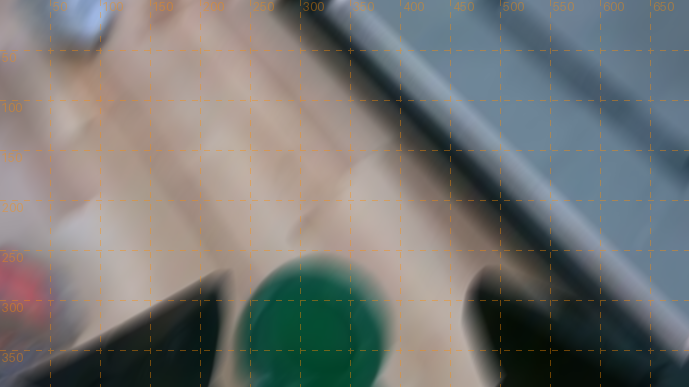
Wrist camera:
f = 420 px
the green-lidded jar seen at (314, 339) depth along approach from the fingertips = 0.9 cm.
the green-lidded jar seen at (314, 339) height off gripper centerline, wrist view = 1.7 cm down.
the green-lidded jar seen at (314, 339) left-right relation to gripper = Left.
